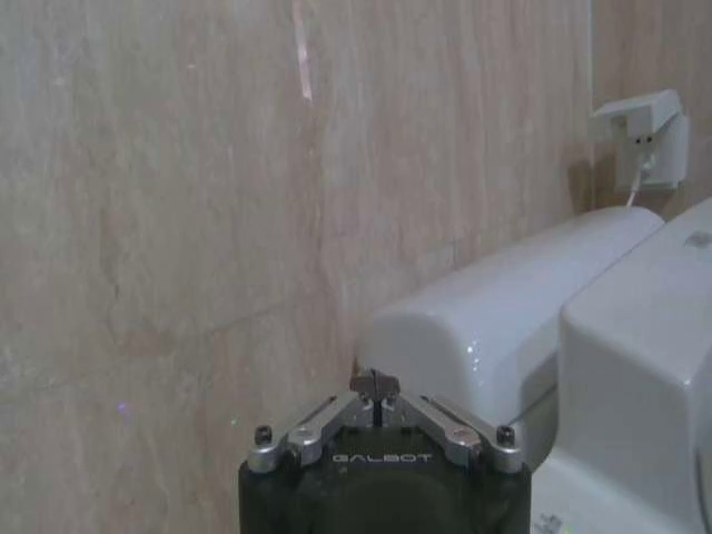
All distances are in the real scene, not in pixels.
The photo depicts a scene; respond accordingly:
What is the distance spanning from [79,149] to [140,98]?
0.159 feet

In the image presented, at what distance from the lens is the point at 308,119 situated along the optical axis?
34.3cm

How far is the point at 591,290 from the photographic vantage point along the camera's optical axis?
9.22 inches

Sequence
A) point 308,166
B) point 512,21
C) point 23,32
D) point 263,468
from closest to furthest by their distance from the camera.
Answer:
point 263,468 < point 23,32 < point 308,166 < point 512,21

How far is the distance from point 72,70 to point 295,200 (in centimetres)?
17.3

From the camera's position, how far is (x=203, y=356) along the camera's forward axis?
0.293 meters

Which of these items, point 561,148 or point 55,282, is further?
point 561,148

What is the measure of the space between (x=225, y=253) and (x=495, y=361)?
0.733 ft

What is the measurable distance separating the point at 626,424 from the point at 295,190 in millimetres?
279

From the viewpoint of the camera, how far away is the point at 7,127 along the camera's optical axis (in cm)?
22.1

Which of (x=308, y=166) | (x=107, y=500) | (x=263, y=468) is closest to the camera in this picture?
(x=263, y=468)

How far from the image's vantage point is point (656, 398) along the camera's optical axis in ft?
0.596

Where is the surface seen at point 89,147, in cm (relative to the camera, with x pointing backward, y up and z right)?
(-24.4, 6.4, -18.5)

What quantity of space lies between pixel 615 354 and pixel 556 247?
0.688 ft

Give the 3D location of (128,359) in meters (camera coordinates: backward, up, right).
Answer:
(-0.262, -0.048, -0.170)

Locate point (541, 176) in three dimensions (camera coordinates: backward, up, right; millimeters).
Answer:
(-617, 124, 314)

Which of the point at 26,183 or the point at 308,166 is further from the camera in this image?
the point at 308,166

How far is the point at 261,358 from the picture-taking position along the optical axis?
1.063 feet

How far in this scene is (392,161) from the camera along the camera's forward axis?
1.344 ft

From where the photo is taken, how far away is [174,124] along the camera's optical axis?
274 millimetres

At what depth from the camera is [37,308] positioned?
0.231 meters

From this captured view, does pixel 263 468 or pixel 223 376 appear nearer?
pixel 263 468

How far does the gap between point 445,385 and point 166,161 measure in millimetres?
247
